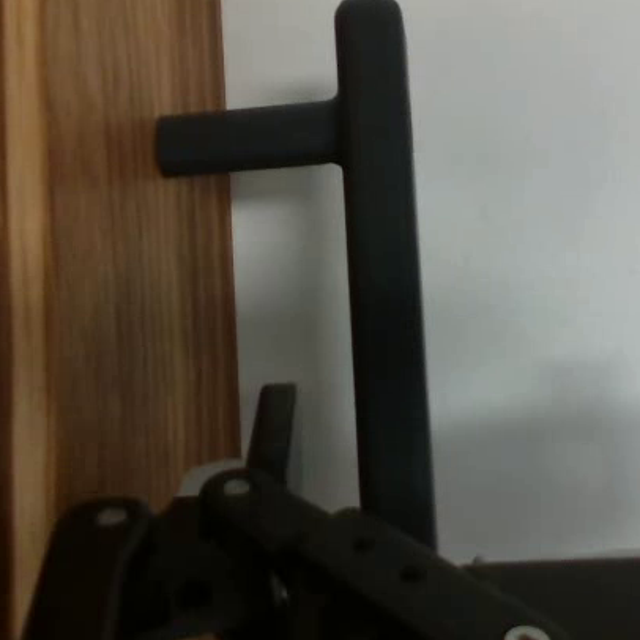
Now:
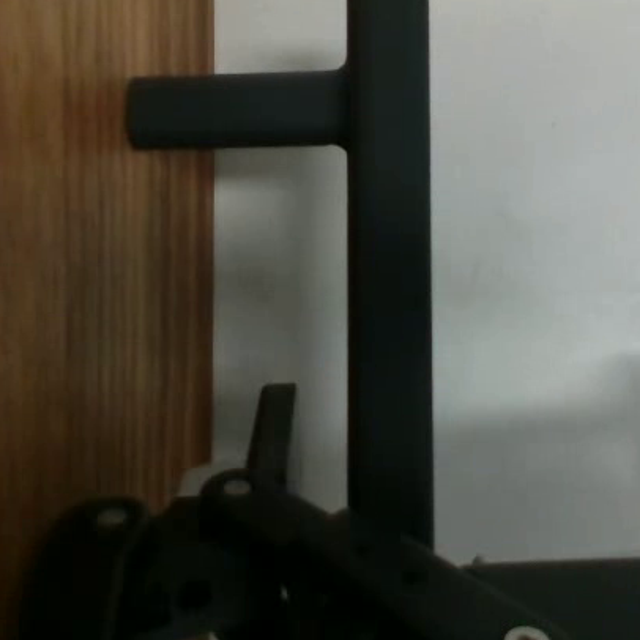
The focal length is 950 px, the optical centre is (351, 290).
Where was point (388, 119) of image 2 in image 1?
[376, 139]
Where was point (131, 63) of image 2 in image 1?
[158, 104]
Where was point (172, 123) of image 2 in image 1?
[194, 153]
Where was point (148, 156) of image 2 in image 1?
[176, 181]
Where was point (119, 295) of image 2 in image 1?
[156, 300]
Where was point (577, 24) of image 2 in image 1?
[544, 47]
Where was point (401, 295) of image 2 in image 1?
[394, 287]
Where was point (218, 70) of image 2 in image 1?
[229, 105]
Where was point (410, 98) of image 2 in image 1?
[394, 120]
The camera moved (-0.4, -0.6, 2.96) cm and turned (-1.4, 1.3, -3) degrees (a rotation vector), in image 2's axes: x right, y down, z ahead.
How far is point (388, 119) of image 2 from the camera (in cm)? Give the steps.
Match in image 1: (376, 139)
Lens distortion: small
Without the rotation = (376, 139) rotated by (1.4, -1.3, 3) degrees = (363, 116)
Shift in x = 363 - 388 = -25 px
Pixels from centre = 363 - 351 = 12 px
Depth = (focal length × move right - pixels from centre × move ahead) / shift = (950 × (-0.4) - 12 × 2.96) / (-25) = (-380 - 35.52) / (-25) = -415.52 / (-25) = 16.6 cm
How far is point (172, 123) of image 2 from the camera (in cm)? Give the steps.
Match in image 1: (194, 153)
Lens distortion: small
Without the rotation = (194, 153) rotated by (1.4, -1.3, 3) degrees = (179, 120)
Shift in x = 179 - 172 = 7 px, too small to triangulate
Depth ≈ 17.4 cm
